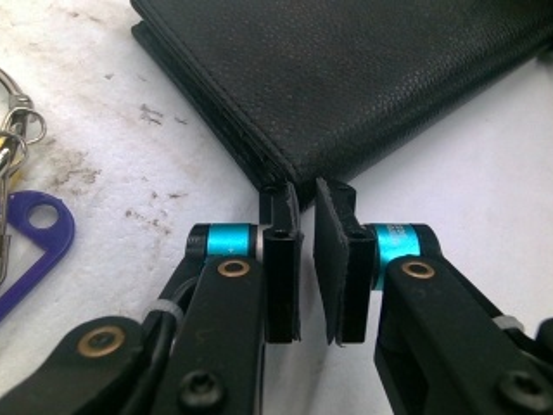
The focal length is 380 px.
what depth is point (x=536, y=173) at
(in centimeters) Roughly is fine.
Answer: 15cm
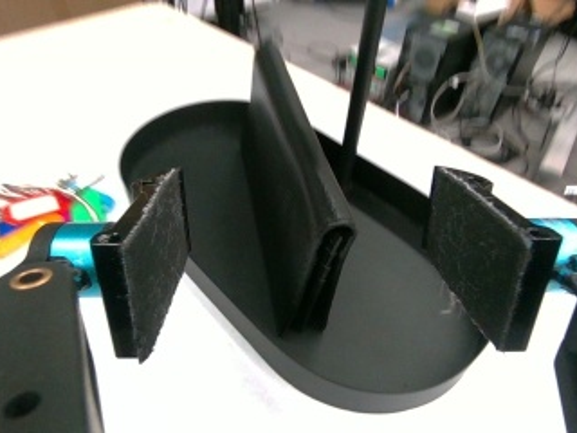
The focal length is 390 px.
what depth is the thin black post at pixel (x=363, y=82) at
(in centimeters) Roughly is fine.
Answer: 25cm
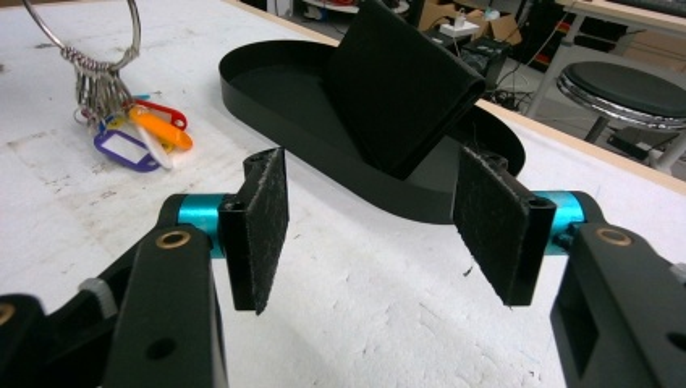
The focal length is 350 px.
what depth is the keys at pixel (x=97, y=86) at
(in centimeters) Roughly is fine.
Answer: 26cm
